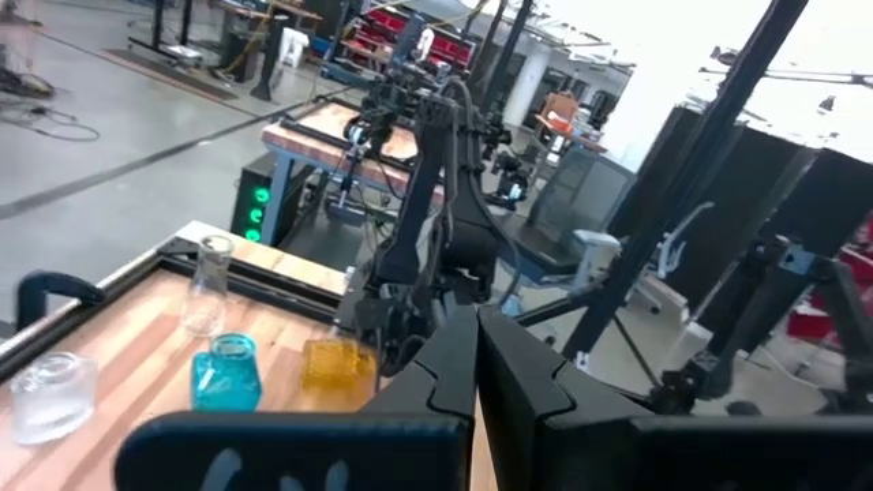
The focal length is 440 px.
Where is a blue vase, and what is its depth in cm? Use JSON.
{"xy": [225, 381], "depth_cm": 47.6}
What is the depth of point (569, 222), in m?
2.62
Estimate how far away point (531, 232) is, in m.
2.65
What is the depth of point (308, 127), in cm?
187.2
